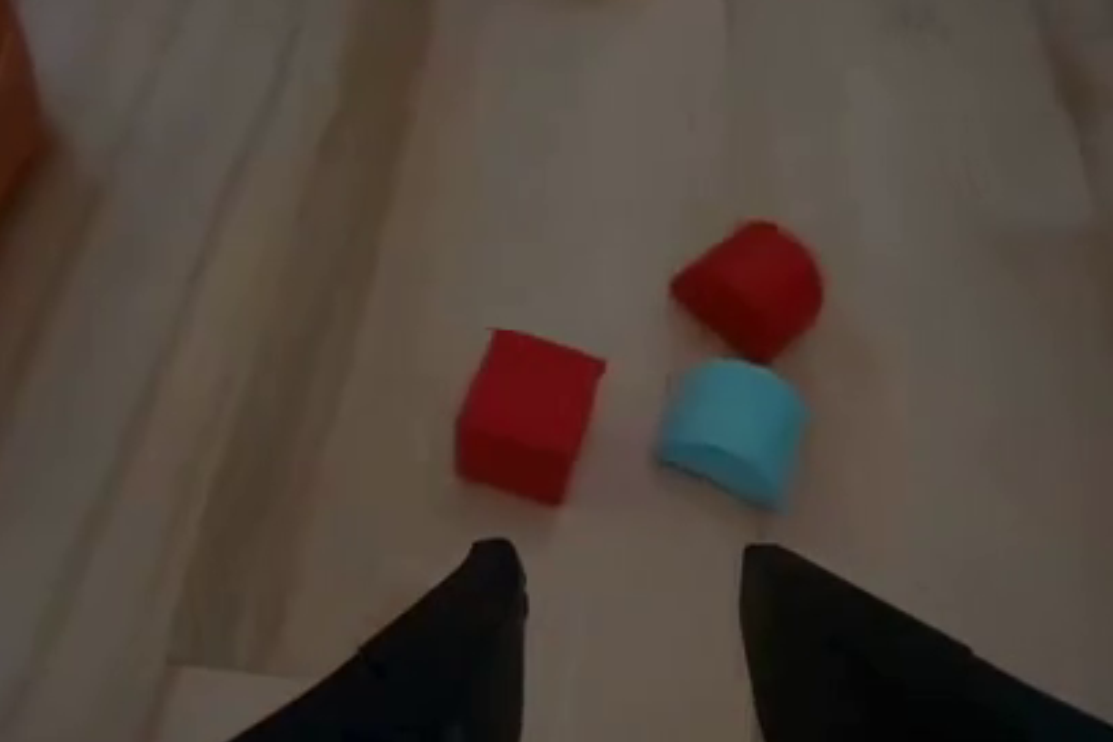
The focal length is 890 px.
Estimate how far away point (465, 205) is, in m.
0.286
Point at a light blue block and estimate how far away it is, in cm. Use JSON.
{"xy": [732, 429], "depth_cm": 23.3}
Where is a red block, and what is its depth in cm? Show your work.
Position in the image: (748, 285)
Endpoints: (713, 246), (801, 335)
Apparent size = sqrt((801 - 713)**2 + (335 - 246)**2) = 125 px
Actual size ~ 3.8 cm
Distance from the camera = focal length * actual size / apparent size = 890 * 3.8 / 125 = 27.1 cm
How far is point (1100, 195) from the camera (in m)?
0.324
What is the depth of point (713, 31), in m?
0.347
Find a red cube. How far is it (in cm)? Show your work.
Position in the image: (525, 416)
Endpoints: (501, 489), (550, 342)
Apparent size = sqrt((550 - 501)**2 + (489 - 342)**2) = 155 px
Actual size ~ 4.0 cm
Distance from the camera = focal length * actual size / apparent size = 890 * 4.0 / 155 = 23.0 cm
